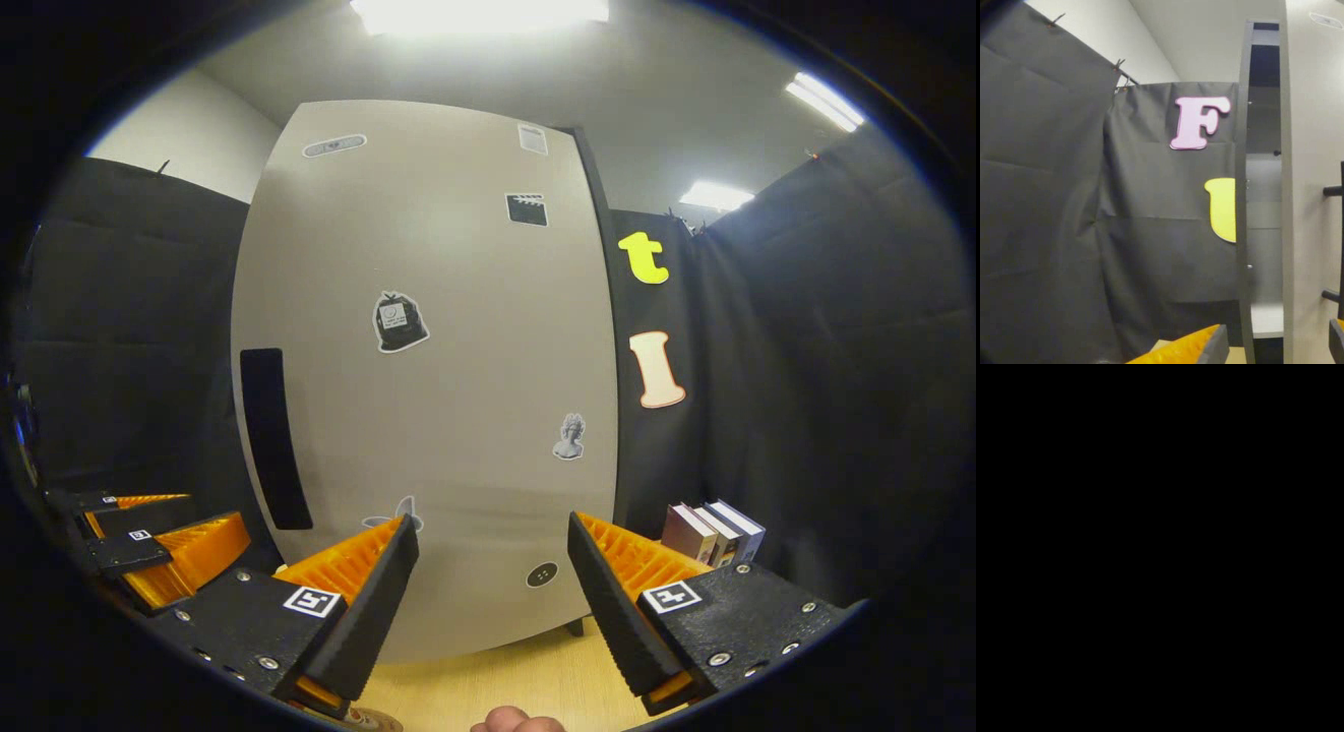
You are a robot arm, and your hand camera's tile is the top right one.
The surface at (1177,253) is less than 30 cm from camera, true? No.
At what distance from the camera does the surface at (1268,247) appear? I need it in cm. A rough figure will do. About 33 cm.
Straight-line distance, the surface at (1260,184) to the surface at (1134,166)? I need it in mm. About 384 mm.
